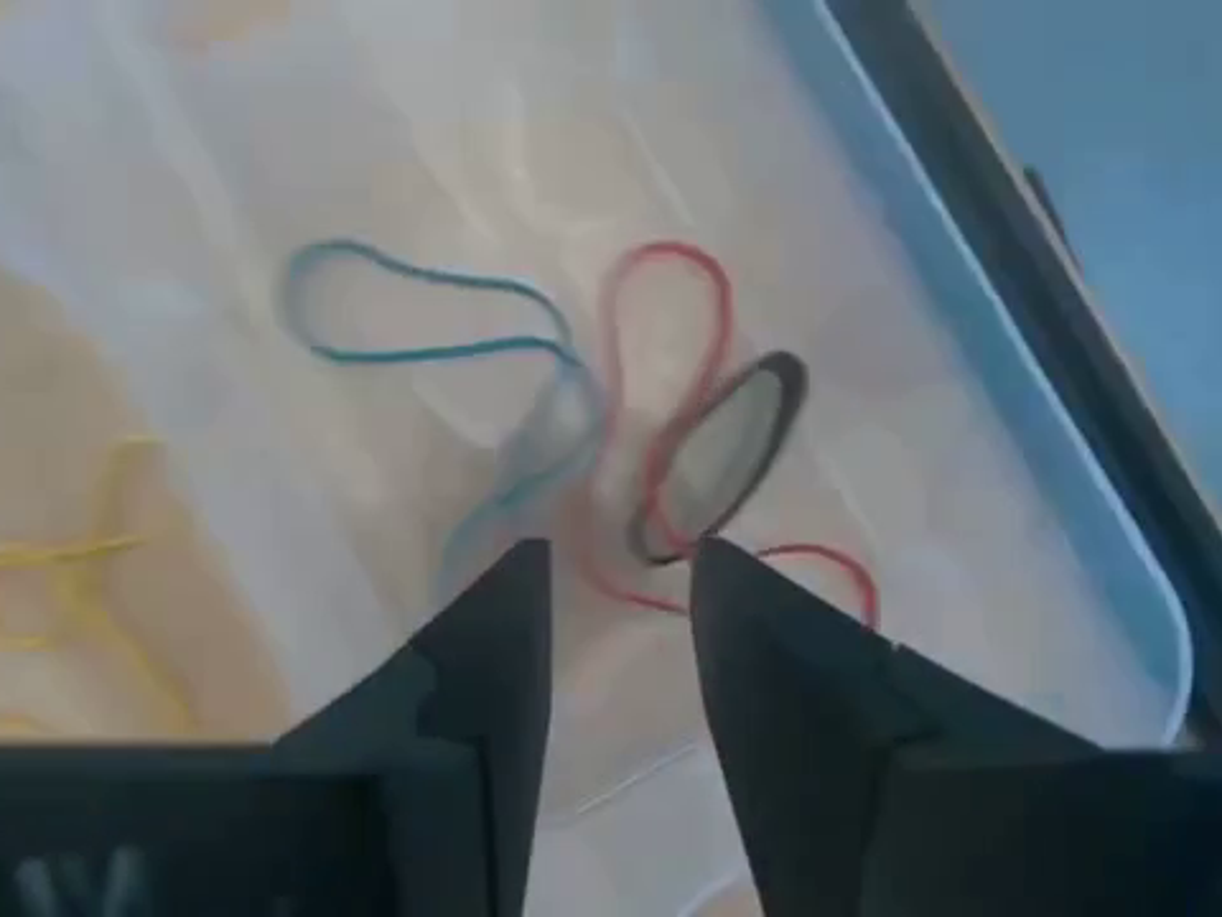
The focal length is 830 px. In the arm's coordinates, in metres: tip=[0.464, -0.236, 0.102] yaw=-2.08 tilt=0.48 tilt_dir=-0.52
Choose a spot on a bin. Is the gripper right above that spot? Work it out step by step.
Bin: pixel (1067, 485)
Spot straight below the gripper: (570, 581)
Gap right in the image ≈ 0.130 m
Gap up in the image ≈ 0.026 m
Image right, in the arm's axes = (cos(yaw), sin(yaw)) = (cos(-2.08), sin(-2.08)) = (-0.487, -0.873)
Image up, in the arm's axes = (-sin(yaw), cos(yaw)) = (0.873, -0.487)
Move = gap right × image right + gap up × image up = 0.130 × (-0.487, -0.873) + 0.026 × (0.873, -0.487) = (-0.041, -0.126) m
Goal = tip + move = (0.464, -0.236) + (-0.041, -0.126) = (0.423, -0.362) m
Distance to move = √((-0.041)² + (-0.126)²) = 0.133 m
Lined up (within 0.02 m)? 0.133 ≥ 0.02, so no
